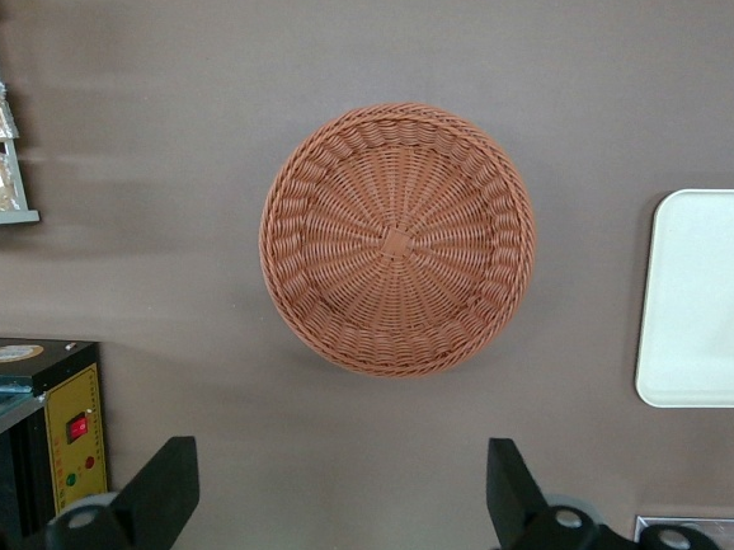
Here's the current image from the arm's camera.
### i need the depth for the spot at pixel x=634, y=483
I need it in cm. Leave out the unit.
61.9

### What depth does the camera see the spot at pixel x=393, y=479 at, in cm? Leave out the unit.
63.3

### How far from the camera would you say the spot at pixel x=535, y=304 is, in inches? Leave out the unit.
23.0

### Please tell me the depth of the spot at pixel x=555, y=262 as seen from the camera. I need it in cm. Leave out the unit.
57.5

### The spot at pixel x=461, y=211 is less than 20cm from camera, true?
No

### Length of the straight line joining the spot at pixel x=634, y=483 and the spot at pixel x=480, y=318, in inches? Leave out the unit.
12.6

